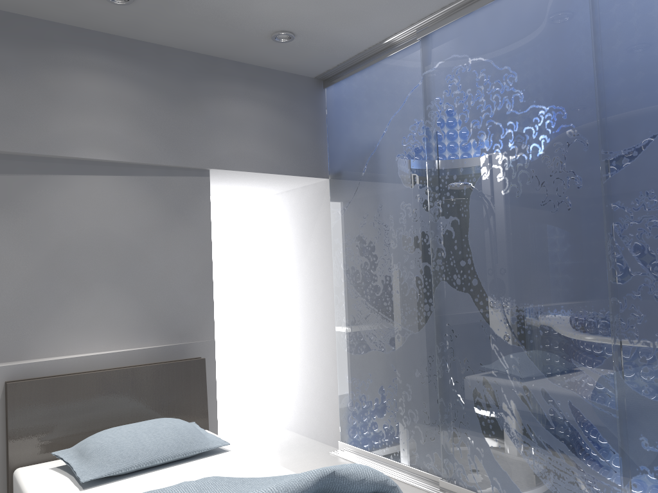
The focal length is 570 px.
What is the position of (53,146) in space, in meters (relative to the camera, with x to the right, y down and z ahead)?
(-1.51, -0.55, 3.11)

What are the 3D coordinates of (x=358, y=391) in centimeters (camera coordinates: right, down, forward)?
(20, 101, 396)

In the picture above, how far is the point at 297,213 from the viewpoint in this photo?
463cm

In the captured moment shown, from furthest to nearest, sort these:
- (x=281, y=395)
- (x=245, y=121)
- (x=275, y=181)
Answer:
(x=281, y=395) → (x=275, y=181) → (x=245, y=121)

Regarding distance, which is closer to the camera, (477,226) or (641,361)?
(641,361)

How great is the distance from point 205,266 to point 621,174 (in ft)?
7.92

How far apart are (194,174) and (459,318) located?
186cm

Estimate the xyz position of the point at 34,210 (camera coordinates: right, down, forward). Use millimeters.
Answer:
(-1599, -197, 3093)

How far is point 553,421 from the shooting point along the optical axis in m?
2.71

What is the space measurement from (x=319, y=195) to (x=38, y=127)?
6.56ft

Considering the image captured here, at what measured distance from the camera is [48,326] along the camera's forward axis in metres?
3.10

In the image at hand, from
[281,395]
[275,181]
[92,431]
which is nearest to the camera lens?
[92,431]

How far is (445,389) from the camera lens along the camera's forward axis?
3265mm

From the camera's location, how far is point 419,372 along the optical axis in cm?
347

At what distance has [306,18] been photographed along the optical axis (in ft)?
10.7

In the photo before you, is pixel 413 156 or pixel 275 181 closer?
pixel 413 156

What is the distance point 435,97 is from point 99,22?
1949mm

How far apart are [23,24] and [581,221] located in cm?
303

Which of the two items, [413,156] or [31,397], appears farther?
[413,156]

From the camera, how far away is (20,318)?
9.91 ft

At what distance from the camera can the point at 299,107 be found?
4135 mm

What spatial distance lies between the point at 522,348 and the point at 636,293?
2.14 ft

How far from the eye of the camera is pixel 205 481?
2.25m
